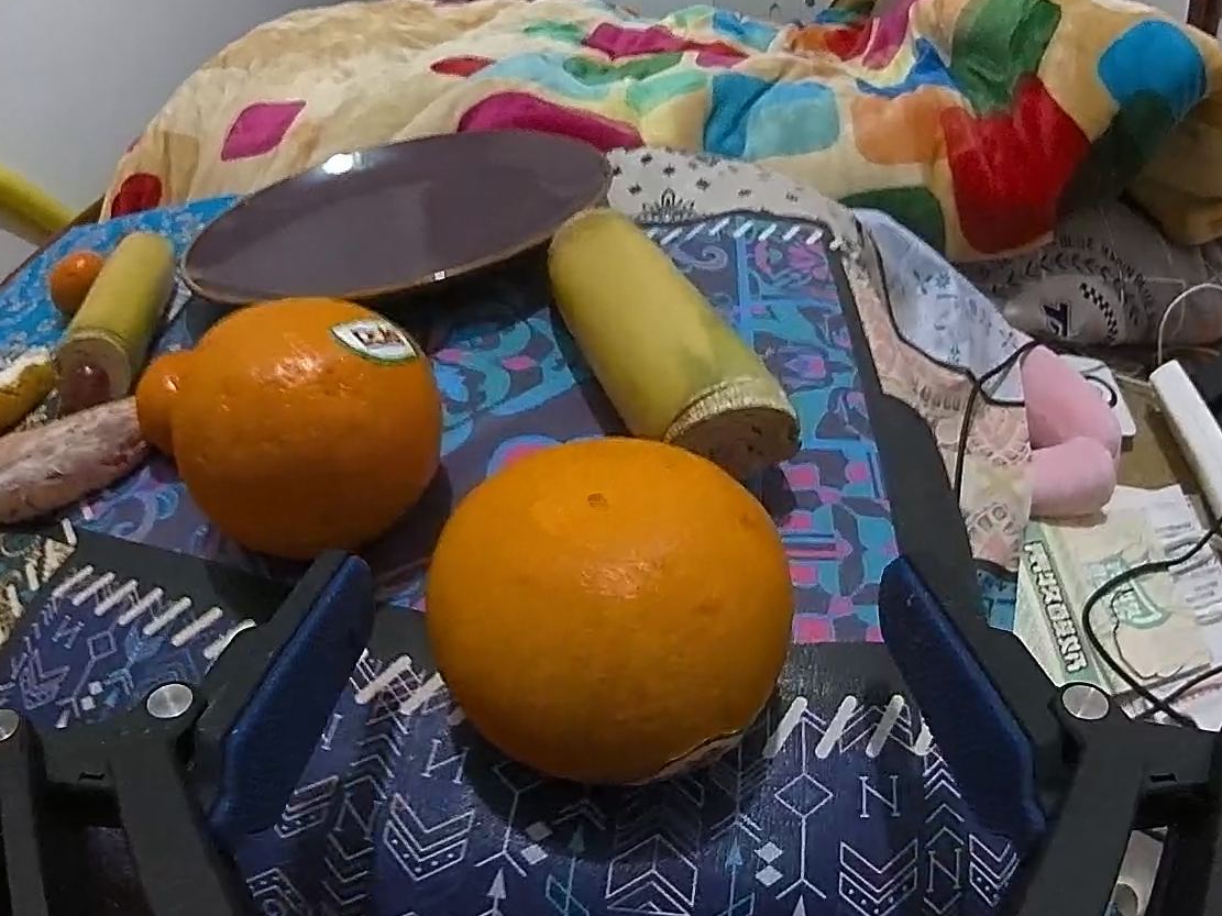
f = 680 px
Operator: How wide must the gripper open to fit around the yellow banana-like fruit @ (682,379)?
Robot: About 0.035 m.
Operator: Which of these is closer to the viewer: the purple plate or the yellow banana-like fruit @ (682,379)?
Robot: The yellow banana-like fruit, by the look of it.
